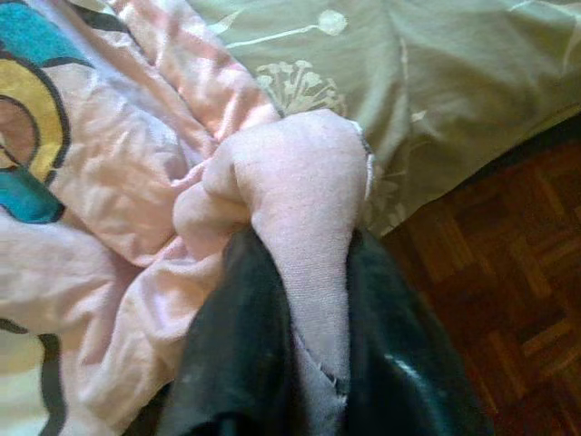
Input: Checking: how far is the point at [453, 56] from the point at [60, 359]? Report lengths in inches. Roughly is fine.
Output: 13 in
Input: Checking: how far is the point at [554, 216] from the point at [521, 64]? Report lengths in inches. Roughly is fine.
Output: 29 in
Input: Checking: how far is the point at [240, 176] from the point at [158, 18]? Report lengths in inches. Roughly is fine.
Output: 7 in
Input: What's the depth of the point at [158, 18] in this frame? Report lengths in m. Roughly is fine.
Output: 0.22 m
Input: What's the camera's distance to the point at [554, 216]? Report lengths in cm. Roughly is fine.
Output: 88 cm
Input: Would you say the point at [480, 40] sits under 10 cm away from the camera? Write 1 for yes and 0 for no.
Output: 0
